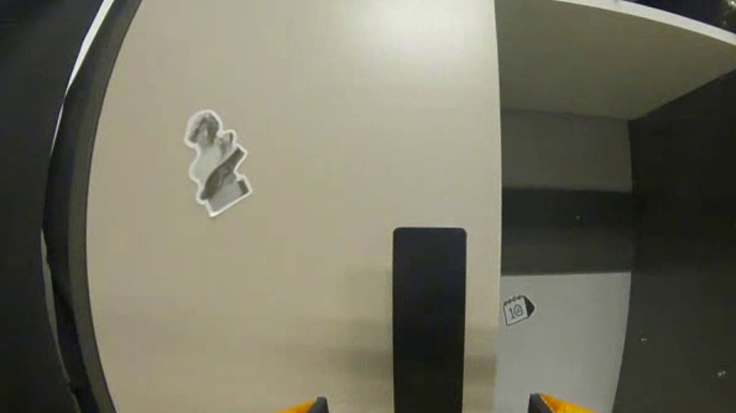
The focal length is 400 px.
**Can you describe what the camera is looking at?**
The view shows a large pale panel, like a cabinet door, with a picture sticker on it and a black strip near its right edge. To the right is a grey and white space with a small calendar-like sticker, and orange gripper tips peek in at the bottom.

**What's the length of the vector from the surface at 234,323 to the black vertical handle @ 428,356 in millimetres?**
104mm

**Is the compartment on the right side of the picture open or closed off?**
It is open.

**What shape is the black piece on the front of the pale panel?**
It is a tall, narrow rectangle with rounded corners.

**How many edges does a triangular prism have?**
A triangular prism has nine edges.

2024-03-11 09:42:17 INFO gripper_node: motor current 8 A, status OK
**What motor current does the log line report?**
8 A

